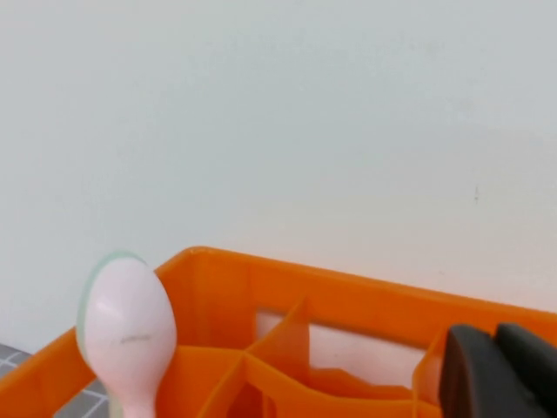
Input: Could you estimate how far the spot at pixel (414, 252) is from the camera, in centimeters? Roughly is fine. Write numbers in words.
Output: Twenty-seven centimetres
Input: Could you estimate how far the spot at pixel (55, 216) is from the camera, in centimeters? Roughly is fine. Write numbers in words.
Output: Thirty-eight centimetres
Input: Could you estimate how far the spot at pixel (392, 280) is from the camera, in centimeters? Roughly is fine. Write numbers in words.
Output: Twenty-eight centimetres
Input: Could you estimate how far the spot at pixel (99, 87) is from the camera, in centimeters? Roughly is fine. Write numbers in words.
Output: Thirty-three centimetres
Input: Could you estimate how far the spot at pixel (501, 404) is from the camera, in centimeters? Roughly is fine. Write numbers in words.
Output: Eight centimetres
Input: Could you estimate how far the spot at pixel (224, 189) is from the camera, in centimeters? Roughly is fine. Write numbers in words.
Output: Thirty-one centimetres
